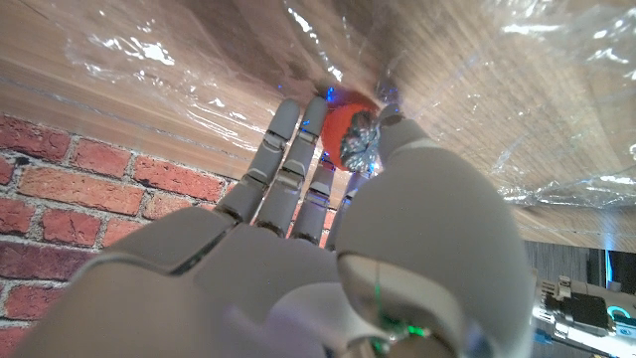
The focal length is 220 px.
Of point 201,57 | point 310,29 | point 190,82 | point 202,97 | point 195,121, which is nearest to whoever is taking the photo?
point 310,29

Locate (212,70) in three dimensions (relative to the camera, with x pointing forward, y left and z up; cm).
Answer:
(14.4, 7.2, 7.1)

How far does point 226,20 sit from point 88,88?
215mm

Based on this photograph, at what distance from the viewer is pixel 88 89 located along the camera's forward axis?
0.22 metres

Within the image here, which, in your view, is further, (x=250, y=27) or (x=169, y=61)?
(x=169, y=61)

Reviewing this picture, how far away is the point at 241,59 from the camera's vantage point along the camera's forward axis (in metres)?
0.13

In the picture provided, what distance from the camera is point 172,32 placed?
11.9cm

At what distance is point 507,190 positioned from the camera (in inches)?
9.86

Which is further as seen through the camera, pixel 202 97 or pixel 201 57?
pixel 202 97

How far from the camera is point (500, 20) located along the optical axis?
7.9cm

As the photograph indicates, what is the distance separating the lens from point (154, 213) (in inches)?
20.34

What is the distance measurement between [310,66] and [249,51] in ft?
0.11

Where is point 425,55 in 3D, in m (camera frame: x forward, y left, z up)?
(0.099, -0.047, 0.055)

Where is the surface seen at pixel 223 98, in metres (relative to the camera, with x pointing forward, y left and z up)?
(0.180, 0.081, 0.066)

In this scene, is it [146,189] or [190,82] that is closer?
[190,82]

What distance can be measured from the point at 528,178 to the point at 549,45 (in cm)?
16.6

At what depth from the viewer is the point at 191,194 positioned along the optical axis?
0.56m

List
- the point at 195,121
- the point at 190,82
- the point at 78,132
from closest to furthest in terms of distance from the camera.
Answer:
the point at 190,82, the point at 195,121, the point at 78,132

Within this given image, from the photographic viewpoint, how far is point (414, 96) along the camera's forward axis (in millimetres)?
128

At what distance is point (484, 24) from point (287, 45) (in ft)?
0.27

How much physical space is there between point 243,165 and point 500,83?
1.294ft

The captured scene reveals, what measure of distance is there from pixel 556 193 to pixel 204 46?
1.101 ft

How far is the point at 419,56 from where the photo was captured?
0.329 feet
